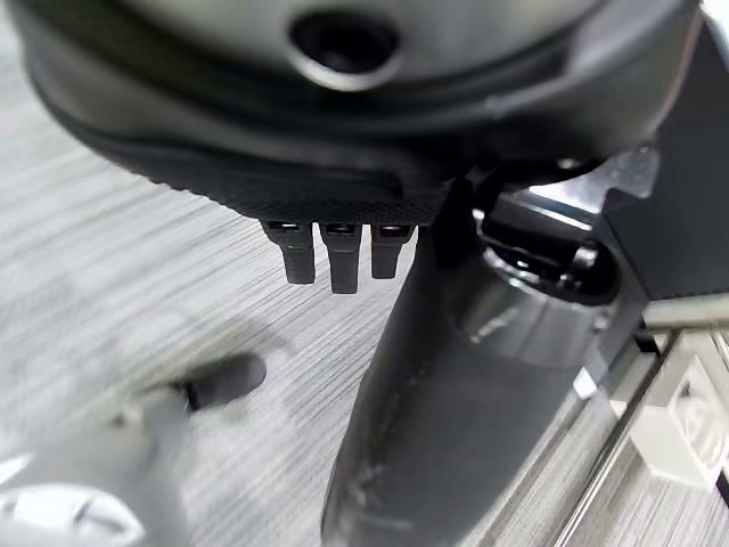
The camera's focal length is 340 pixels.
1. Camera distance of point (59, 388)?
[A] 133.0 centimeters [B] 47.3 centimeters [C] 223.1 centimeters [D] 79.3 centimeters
B
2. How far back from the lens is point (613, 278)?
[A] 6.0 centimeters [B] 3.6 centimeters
A
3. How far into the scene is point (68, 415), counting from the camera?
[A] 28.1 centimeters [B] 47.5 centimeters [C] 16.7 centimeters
B
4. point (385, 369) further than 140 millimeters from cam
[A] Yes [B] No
B
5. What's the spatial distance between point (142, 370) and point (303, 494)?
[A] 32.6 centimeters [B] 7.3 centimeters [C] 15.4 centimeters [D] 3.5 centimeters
A
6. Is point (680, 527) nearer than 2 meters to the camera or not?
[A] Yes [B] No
A
